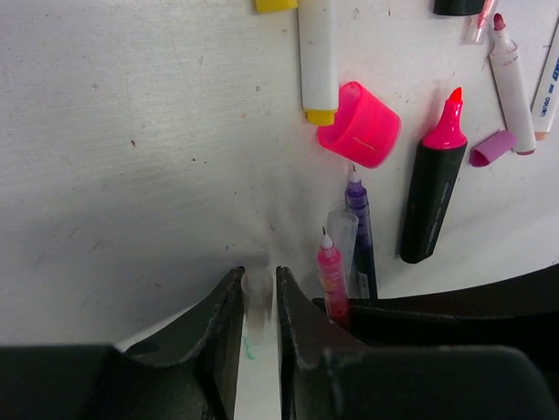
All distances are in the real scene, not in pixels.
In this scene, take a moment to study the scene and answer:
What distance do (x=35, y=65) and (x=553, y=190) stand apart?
38.6 centimetres

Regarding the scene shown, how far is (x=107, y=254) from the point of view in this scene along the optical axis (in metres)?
0.12

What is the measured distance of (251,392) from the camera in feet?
0.63

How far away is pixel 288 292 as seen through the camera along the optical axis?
4.30 inches

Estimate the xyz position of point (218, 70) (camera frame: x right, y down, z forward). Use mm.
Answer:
(-19, -43, 111)

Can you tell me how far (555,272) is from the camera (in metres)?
0.12

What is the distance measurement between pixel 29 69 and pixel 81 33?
15mm

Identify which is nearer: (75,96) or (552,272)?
(75,96)

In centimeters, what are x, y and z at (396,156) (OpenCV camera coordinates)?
(5.8, -2.7, 17.5)

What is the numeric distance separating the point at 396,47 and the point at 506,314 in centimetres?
11.0

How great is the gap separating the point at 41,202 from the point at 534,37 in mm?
253

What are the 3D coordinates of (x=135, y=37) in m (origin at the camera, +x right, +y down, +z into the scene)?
(-0.039, -0.046, 0.096)

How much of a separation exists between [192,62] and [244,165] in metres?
0.04

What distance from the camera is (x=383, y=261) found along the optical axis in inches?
8.21

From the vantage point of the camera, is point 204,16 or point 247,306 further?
point 247,306

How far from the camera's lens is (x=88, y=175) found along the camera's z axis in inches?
4.07

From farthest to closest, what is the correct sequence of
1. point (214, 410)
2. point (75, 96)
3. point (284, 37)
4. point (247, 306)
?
1. point (247, 306)
2. point (284, 37)
3. point (75, 96)
4. point (214, 410)

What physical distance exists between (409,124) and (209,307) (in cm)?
12.9

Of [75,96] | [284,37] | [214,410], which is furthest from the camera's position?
[284,37]

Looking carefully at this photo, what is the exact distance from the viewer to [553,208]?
1.105ft

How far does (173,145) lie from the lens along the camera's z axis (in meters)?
0.11

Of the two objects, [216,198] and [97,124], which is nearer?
[97,124]

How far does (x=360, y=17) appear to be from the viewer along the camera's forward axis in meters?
0.13
